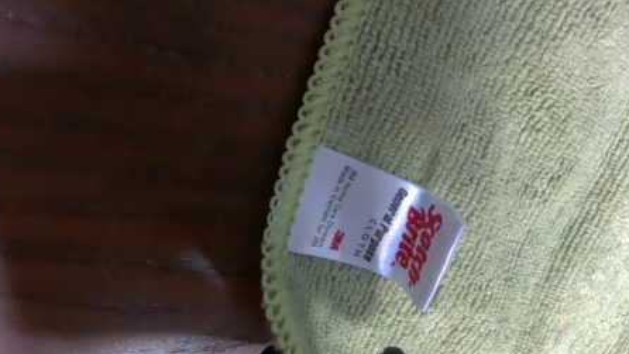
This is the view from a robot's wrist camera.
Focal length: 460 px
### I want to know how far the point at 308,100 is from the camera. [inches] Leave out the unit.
3.4

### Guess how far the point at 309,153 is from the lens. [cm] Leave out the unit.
9.0

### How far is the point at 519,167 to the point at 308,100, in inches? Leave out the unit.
2.3

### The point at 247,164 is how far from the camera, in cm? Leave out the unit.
8.7

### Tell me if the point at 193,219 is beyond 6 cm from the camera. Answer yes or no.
Yes.

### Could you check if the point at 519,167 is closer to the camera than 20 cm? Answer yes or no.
Yes.

